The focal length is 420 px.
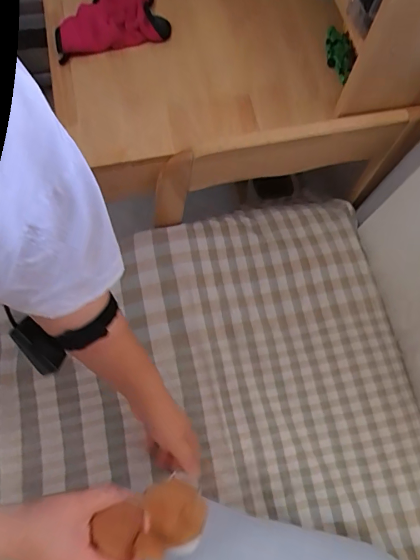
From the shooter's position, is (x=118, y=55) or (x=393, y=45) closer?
(x=393, y=45)

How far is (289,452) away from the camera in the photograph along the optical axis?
24.87 inches

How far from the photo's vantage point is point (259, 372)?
674mm

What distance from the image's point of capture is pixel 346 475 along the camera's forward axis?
627 mm

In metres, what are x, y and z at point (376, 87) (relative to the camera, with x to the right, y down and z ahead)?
(0.250, -0.288, 0.633)

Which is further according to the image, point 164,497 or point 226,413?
point 226,413

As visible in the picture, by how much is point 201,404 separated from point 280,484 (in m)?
0.161

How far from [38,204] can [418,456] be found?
2.033ft

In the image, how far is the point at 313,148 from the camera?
0.615 metres

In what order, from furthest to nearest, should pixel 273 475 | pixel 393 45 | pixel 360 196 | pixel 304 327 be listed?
pixel 360 196 → pixel 304 327 → pixel 273 475 → pixel 393 45

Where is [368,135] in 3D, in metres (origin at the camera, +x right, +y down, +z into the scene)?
(0.239, -0.218, 0.640)

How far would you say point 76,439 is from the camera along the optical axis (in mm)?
633

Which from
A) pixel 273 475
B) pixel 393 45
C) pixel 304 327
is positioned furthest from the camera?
pixel 304 327

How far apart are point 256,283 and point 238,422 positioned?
224 mm

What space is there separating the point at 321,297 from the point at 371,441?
22.7cm

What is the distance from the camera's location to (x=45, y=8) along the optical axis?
0.759 m

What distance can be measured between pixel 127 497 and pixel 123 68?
59.7 centimetres

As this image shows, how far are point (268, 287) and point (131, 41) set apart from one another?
1.508ft

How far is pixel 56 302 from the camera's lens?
1.436 feet

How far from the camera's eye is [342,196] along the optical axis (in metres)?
0.832

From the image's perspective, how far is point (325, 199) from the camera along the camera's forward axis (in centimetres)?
85.6

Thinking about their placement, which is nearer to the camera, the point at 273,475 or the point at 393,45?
the point at 393,45

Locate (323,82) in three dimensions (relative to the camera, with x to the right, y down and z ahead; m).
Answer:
(0.180, -0.316, 0.674)
